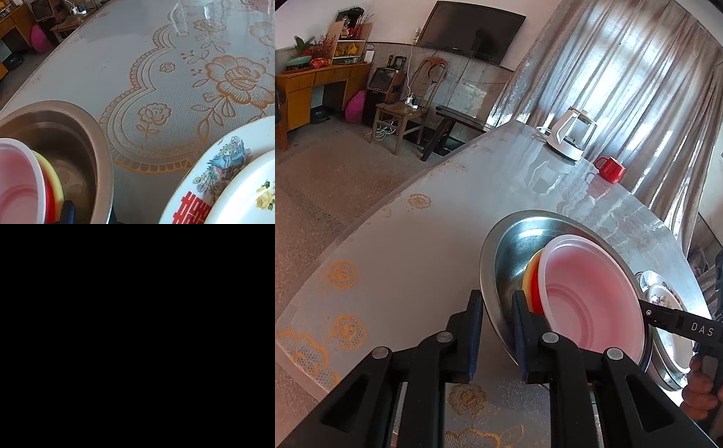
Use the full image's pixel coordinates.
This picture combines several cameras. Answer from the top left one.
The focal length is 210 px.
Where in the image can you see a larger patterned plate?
(217, 172)

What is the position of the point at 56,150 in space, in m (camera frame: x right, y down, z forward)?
(-0.063, 0.029, 0.149)

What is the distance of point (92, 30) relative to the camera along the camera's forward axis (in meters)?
0.397

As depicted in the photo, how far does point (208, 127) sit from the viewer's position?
176mm

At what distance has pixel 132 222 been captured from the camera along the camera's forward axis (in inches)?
5.20

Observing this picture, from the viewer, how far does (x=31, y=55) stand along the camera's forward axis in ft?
8.297

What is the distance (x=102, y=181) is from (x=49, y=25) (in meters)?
2.570

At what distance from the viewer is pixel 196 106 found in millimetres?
195

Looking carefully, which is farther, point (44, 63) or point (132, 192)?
point (44, 63)

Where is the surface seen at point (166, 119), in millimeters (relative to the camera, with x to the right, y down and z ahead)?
(27, 6, 192)

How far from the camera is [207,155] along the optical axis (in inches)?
4.46

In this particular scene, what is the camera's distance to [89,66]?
11.56 inches

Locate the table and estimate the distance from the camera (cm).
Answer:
[207,29], 29.8 cm

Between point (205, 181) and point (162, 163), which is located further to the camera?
point (162, 163)

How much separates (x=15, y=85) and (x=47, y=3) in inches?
41.99

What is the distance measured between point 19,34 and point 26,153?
2.860m

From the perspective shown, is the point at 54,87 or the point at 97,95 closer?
the point at 97,95

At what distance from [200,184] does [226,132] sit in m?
0.079

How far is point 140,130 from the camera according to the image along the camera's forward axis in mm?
190
